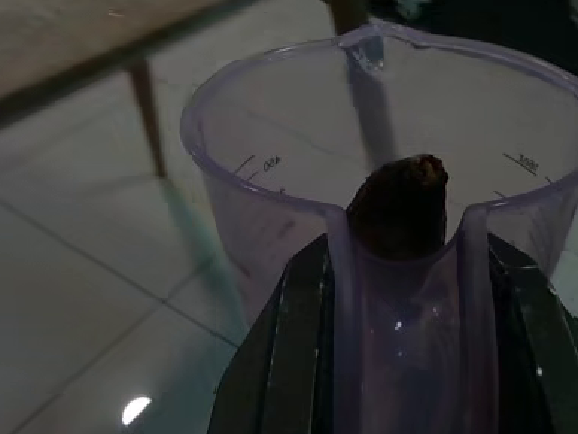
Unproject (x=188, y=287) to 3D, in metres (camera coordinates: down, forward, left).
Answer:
(0.131, 1.175, 0.187)

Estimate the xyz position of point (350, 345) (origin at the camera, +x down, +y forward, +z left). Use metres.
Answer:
(0.018, 0.083, -0.009)

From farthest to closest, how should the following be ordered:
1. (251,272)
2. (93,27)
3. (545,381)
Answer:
(93,27)
(251,272)
(545,381)

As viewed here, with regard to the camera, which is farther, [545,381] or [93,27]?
[93,27]

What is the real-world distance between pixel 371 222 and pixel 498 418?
3.6cm

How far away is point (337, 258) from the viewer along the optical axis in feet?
0.288

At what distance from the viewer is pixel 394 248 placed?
0.099 meters

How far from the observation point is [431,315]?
94 millimetres

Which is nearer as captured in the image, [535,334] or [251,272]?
[535,334]

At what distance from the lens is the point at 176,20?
1.066 feet

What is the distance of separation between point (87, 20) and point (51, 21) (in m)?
0.018

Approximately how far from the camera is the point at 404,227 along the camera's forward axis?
9.8cm

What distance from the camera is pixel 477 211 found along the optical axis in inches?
3.58

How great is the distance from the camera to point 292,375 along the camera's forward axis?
2.76 inches

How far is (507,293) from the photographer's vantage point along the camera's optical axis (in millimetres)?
79

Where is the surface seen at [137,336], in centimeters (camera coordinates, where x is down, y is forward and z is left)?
(20.5, 108.6, 25.8)

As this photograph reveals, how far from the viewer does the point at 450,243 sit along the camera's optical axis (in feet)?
0.308

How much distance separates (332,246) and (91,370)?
103.1 centimetres

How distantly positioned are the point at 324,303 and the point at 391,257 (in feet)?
0.074

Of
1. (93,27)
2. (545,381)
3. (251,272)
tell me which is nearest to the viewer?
(545,381)
